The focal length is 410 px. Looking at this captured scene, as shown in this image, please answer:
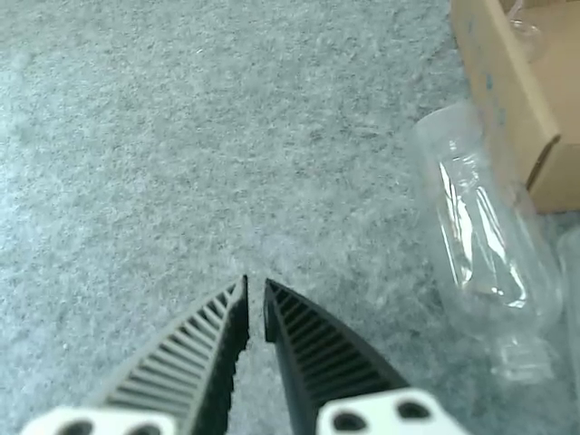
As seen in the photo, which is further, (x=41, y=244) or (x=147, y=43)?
(x=147, y=43)

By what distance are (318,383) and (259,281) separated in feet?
0.385

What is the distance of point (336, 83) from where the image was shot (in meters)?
0.263

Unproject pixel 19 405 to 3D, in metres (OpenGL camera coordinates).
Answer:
(-0.128, -0.089, -0.193)

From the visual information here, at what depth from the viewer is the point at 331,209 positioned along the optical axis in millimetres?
214

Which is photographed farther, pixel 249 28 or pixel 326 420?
pixel 249 28

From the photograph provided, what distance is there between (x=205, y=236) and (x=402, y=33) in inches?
7.44

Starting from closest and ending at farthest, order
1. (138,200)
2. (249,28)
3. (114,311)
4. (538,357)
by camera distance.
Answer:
(538,357)
(114,311)
(138,200)
(249,28)

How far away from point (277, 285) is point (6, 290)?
0.610 ft

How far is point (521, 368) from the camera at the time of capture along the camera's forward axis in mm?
156

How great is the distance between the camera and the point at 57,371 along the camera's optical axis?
0.650ft

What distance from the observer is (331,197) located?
218 mm

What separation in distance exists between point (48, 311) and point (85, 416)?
0.170 m

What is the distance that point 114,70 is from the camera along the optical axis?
321 mm

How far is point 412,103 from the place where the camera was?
241 mm

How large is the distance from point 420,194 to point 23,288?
0.727ft

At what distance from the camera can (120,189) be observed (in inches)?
9.92

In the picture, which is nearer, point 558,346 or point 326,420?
point 326,420

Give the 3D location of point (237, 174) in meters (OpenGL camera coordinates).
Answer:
(-0.030, 0.026, -0.240)

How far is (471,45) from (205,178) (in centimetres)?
16.8

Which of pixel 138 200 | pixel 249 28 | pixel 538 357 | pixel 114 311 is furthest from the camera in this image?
pixel 249 28

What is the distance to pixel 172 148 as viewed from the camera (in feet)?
0.861

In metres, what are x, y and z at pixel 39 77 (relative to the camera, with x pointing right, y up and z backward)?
(-0.206, 0.116, -0.337)
